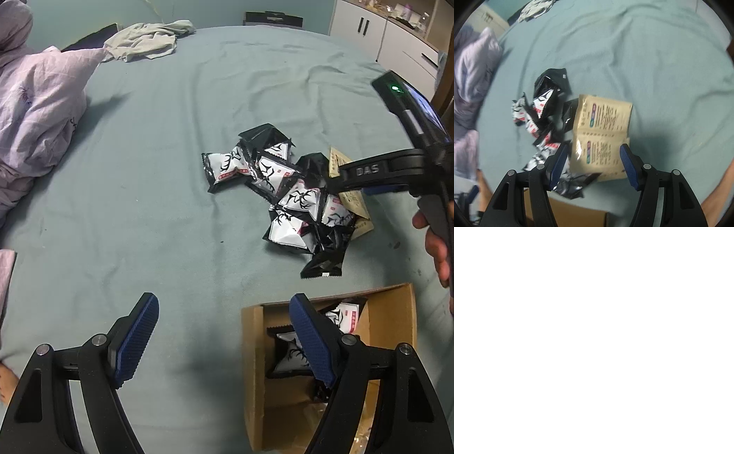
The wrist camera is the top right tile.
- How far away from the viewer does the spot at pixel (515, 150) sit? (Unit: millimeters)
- About 172mm
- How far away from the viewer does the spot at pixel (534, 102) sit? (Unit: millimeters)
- About 131mm
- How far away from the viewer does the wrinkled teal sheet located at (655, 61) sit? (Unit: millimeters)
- About 125mm
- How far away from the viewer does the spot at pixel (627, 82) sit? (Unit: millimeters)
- About 132mm
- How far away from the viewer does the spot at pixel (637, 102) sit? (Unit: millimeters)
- About 127mm
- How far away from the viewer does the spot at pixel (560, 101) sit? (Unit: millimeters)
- About 153mm
